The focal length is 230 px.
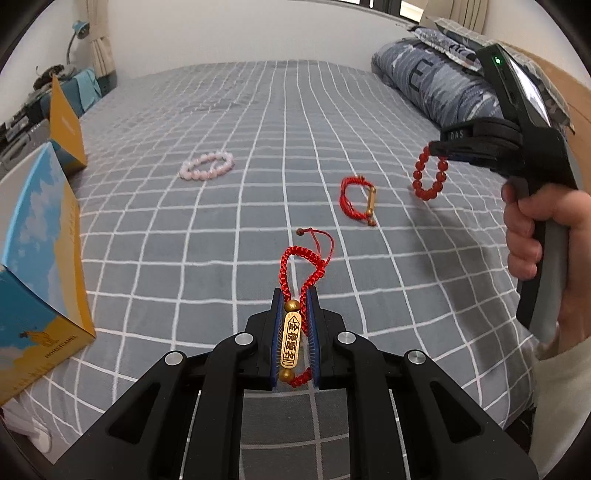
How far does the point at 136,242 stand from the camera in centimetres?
19.6

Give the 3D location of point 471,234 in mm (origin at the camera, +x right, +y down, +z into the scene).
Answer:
(247, -11, 244)

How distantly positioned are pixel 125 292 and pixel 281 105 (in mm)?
575

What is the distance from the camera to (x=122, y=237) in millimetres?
198

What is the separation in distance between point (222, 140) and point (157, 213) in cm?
20.2

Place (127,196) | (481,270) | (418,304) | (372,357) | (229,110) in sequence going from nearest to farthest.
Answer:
(372,357), (418,304), (481,270), (127,196), (229,110)

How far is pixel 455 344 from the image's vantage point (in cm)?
15.0

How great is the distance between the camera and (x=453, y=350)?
146 mm

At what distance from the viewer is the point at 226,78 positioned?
71.3cm

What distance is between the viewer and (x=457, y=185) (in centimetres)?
31.7

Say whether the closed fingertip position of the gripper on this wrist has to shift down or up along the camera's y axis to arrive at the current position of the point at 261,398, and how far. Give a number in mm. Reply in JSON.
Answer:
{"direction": "down", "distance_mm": 66}

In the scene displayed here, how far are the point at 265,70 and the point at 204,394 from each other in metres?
1.08

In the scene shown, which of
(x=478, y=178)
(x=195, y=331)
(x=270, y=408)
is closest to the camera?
(x=270, y=408)

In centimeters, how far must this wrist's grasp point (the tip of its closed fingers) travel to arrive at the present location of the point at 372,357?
7.2

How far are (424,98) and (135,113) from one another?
1003 millimetres

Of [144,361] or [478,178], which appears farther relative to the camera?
[478,178]

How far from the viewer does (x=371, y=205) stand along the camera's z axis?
0.25 meters

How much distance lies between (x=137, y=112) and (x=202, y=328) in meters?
0.78

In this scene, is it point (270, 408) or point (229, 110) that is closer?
point (270, 408)

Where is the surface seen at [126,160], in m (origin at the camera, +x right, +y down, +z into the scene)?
(-0.303, -0.150, 0.310)

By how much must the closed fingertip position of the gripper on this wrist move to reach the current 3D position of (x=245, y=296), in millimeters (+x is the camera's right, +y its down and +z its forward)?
(-37, 7, 42)

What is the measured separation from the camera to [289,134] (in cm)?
38.6

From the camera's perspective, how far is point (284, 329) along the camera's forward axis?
3.98 inches

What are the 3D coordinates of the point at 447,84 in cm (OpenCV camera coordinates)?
(49.5, -51.0, 46.8)

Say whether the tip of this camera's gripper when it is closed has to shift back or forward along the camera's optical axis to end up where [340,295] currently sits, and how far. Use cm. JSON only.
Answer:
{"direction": "forward", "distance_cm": 5.0}

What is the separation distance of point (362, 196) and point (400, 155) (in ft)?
0.62

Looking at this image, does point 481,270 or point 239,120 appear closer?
point 481,270
